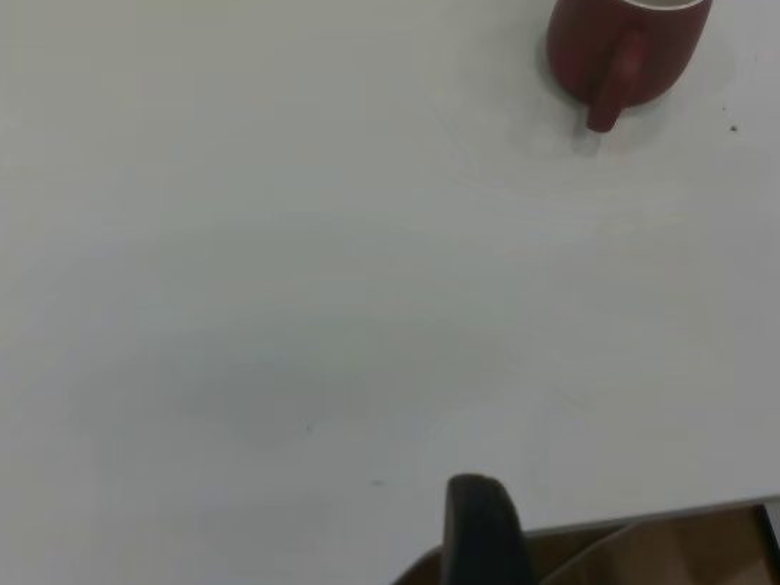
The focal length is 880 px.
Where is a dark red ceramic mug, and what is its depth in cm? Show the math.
Pixel: (622, 38)
Opposite edges: (548, 56), (690, 56)
Size in the image = 690 - 548 = 142 px
True size ≈ 8.7 cm
Depth = focal length · true size / size in the image = 880 · 8.7 / 142 = 53.9 cm
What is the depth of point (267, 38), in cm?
59.8
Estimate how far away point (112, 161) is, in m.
0.552
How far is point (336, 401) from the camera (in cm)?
48.7
